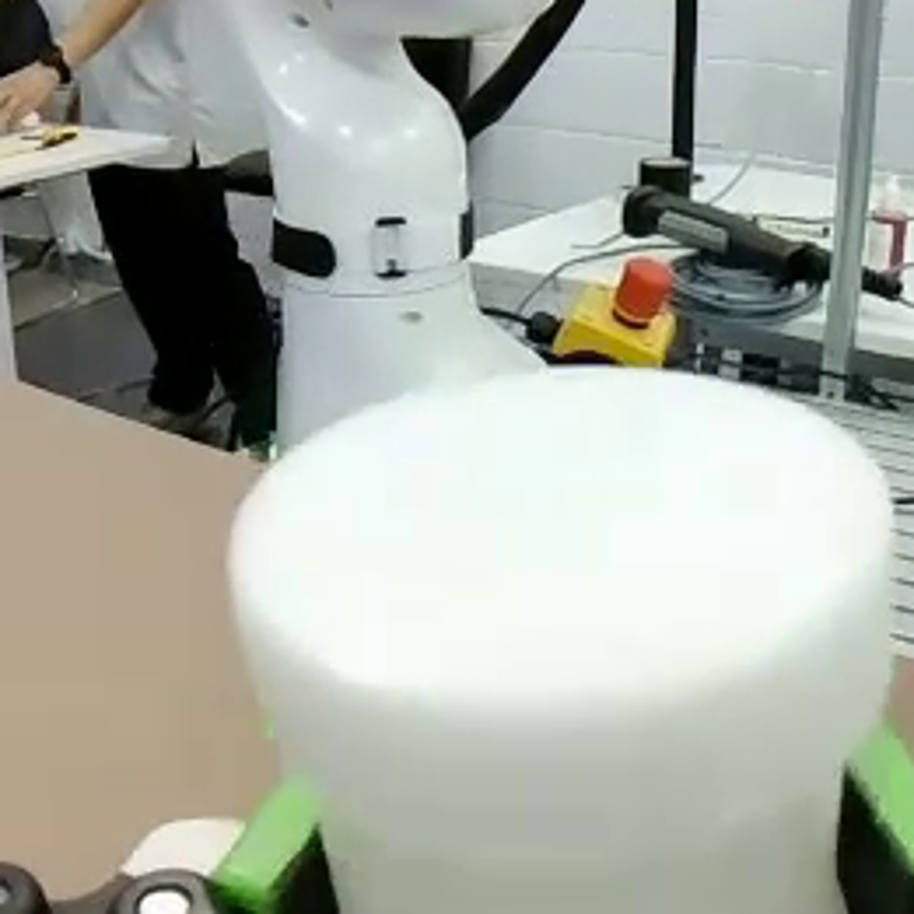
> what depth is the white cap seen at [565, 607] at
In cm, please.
10.3 centimeters
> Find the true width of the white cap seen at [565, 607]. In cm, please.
5.8 centimeters
